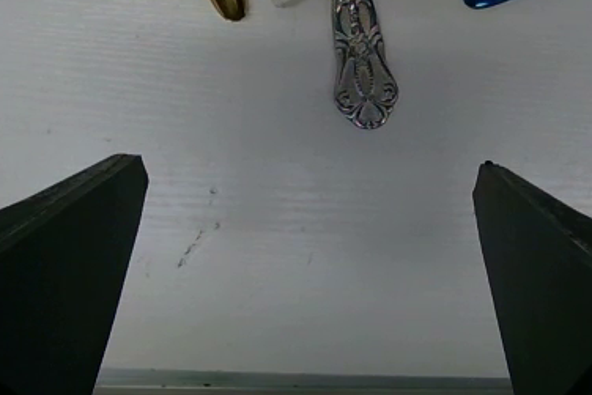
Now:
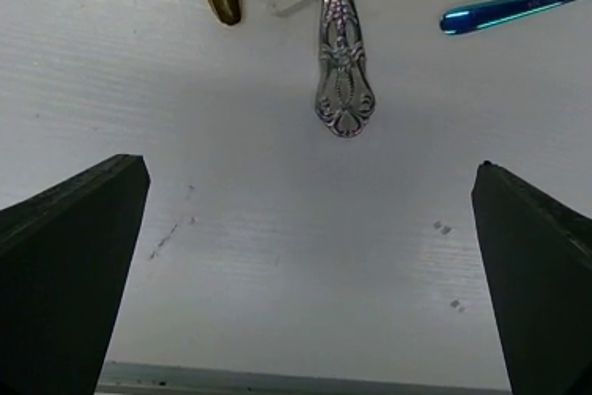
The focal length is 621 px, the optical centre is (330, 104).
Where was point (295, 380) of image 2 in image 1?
[338, 378]
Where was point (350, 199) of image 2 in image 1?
[380, 192]
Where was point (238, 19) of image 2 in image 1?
[242, 14]
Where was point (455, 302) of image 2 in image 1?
hidden
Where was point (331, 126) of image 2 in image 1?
[353, 118]
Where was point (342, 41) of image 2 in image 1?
[357, 27]
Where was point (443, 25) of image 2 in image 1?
out of view
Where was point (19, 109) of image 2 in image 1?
[30, 126]
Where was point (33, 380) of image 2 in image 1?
on the gripper
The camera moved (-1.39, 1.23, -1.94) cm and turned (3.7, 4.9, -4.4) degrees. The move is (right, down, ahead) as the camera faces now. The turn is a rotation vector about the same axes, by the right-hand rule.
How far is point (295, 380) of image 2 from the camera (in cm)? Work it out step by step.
In image 1: (338, 378)
Lens distortion: small
With the camera's turn undone = (338, 378) rotated by (-3.7, -4.9, 4.4) degrees = (261, 426)
Shift in y = 426 - 380 = 46 px
Pixels from centre = 426 - 104 = 322 px
Depth = (focal length * move down - pixels from centre * move ahead) / shift = (621 * 1.23 - 322 * (-1.94)) / 46 = (763.83 - (-624.68)) / 46 = 1388.51 / 46 = 30.2 cm
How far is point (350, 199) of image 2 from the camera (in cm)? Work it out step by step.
In image 1: (380, 192)
Lens distortion: small
With the camera's turn undone = (380, 192) rotated by (-3.7, -4.9, 4.4) degrees = (319, 235)
Shift in y = 235 - 199 = 36 px
Pixels from centre = 235 - 104 = 131 px
Depth = (focal length * move down - pixels from centre * move ahead) / shift = (621 * 1.23 - 131 * (-1.94)) / 36 = (763.83 - (-254.14)) / 36 = 1017.97 / 36 = 28.3 cm
